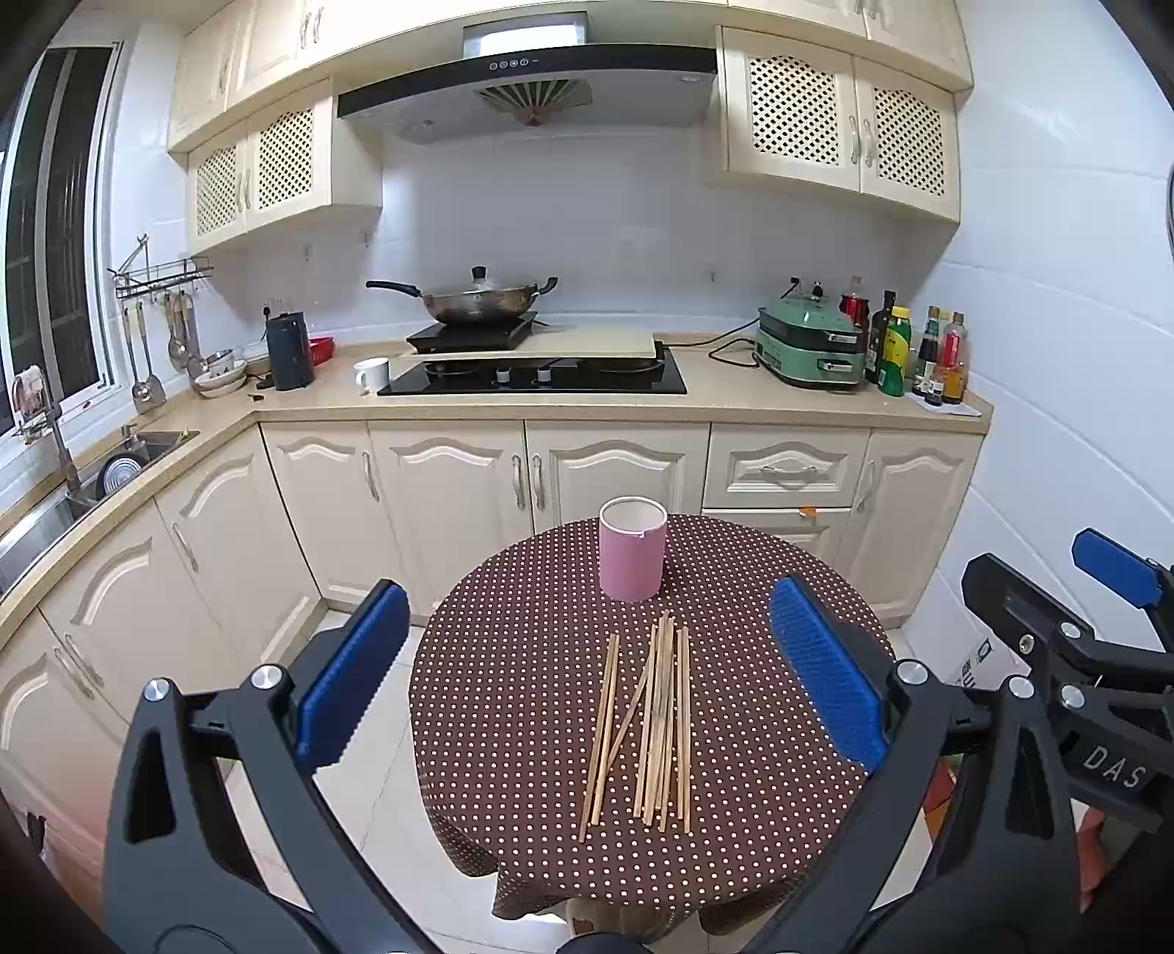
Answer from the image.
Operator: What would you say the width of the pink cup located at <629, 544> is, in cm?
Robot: roughly 7.6 centimeters
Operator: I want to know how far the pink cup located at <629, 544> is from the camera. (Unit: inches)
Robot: Roughly 19.7 inches.
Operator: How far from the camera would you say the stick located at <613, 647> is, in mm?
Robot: Depth: 466 millimeters.
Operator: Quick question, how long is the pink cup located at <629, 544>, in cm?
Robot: close to 13.2 centimeters
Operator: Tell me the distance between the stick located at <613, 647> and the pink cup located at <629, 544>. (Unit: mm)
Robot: I get 117 millimeters.
